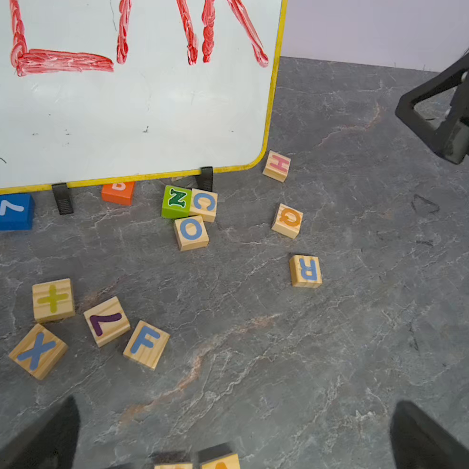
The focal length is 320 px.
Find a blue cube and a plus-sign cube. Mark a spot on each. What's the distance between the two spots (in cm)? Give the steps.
Blue cube: pixel (13, 206), depth ≈ 30.4 cm
Plus-sign cube: pixel (51, 296), depth ≈ 27.6 cm
Offset across the image ≈ 9.1 cm
Depth offset = 30.4 − 27.6 = 2.8 cm
Total distance = √(offset across the image² + depth offset²) = √(9.1² + 2.8²) = 9.5 cm
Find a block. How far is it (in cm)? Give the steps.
Pixel: (42, 349)
Opposite edges: (23, 339), (54, 364)
Span in the image = √((54 − 23)² + (364 − 339)²) = 40 px
Physical span ≈ 3.2 cm
Depth = focal length × physical span / span in the image = 320 × 3.2 / 40 = 25.6 cm
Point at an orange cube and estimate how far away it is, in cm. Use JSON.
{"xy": [114, 193], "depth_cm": 33.7}
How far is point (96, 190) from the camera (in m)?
0.349
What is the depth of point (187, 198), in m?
0.349
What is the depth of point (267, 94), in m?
0.341
